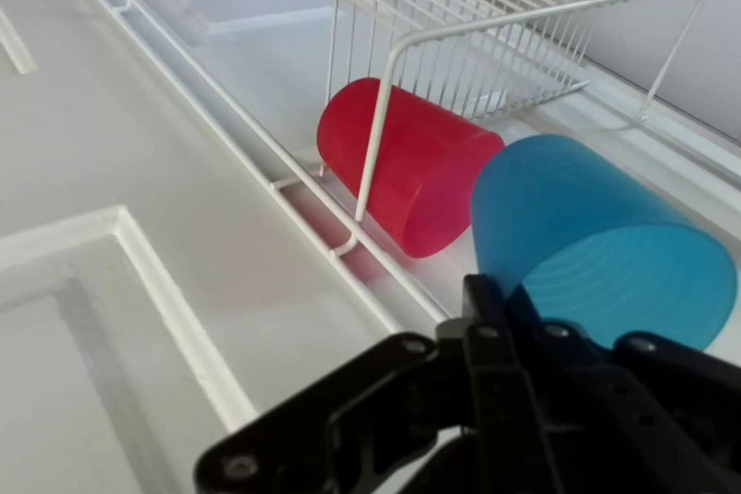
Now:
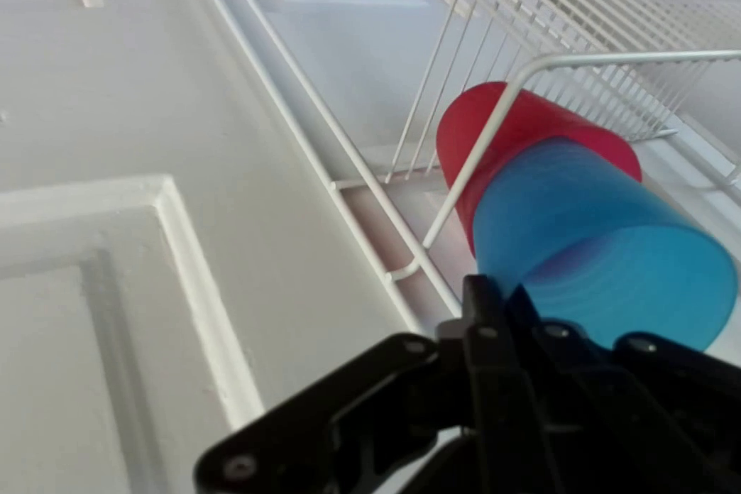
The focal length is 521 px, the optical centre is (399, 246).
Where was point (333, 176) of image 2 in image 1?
[271, 178]
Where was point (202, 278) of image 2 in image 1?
[166, 286]
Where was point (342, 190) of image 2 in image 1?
[281, 189]
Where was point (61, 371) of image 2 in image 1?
[54, 383]
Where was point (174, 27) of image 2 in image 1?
[105, 76]
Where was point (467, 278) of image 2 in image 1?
on the gripper
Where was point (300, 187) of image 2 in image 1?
[243, 194]
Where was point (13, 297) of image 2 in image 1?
[1, 331]
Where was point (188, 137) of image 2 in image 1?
[134, 169]
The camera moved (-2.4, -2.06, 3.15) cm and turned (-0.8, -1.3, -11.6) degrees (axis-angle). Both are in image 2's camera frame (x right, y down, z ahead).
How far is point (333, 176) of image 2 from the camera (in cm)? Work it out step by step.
Same point in image 1: (271, 178)
Lens distortion: small
Corrected for the turn = (271, 178) rotated by (0.8, 1.3, 11.6) degrees = (300, 148)
Disparity in x = 300 - 333 = -33 px
Pixels from centre = 300 - 399 = -99 px
Depth = (focal length × move right - pixels from centre × move ahead) / disparity = (521 × (-2.4) - (-99) × 3.15) / (-33) = (-1250.4 - (-311.85)) / (-33) = -938.55 / (-33) = 28.4 cm
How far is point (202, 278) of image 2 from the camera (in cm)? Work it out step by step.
Same point in image 1: (166, 286)
Lens distortion: small
Corrected for the turn = (166, 286) rotated by (0.8, 1.3, 11.6) degrees = (178, 232)
Disparity in y = 232 - 278 = -46 px
Pixels from centre = 232 - 246 = -14 px
Depth = (focal length × move down - pixels from centre × move ahead) / disparity = (521 × (-2.06) - (-14) × 3.15) / (-46) = (-1073.26 - (-44.1)) / (-46) = -1029.16 / (-46) = 22.4 cm
